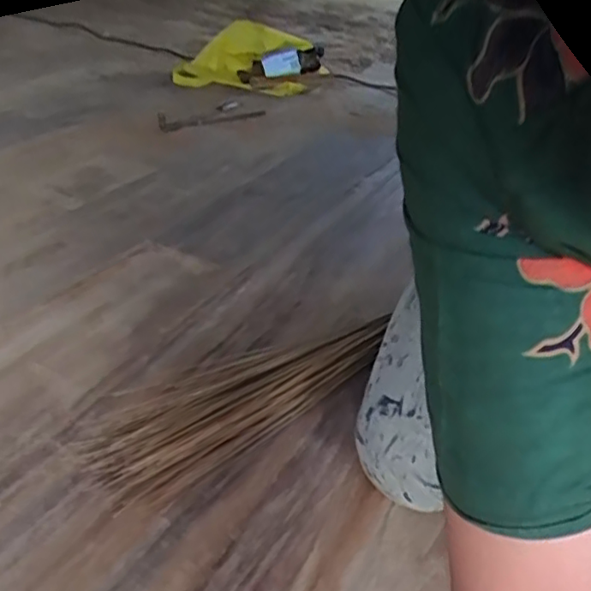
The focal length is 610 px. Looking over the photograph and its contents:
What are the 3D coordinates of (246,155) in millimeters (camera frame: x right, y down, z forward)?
(-99, -283, 1232)

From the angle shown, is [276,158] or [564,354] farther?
[276,158]

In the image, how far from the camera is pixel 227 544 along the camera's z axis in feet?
1.72

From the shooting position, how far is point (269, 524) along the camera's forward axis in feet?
1.78

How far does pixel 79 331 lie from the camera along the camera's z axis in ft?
2.44

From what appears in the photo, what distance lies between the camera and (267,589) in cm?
49.2

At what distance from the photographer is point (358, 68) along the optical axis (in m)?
1.90

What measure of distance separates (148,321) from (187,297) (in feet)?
0.23

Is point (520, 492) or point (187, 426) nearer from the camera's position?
point (520, 492)

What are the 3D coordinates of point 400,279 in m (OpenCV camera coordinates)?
(0.151, -0.023, 0.880)

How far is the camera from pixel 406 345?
0.53 meters

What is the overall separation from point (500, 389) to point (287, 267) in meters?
0.70

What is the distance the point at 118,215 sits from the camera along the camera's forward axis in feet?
3.29

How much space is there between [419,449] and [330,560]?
4.82 inches

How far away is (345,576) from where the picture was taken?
505 millimetres

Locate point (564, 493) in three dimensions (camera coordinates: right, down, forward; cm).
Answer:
(9.7, 7.1, 21.9)

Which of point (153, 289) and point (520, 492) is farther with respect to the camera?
point (153, 289)

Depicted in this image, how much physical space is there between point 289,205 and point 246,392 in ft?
1.72

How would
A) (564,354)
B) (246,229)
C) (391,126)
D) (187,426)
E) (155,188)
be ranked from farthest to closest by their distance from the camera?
(391,126), (155,188), (246,229), (187,426), (564,354)

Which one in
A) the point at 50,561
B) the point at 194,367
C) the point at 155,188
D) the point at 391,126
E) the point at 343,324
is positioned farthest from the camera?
the point at 391,126

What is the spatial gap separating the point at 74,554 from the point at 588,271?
1.537ft

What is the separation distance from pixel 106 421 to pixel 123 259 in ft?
1.17

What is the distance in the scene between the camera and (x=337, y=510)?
1.842 ft
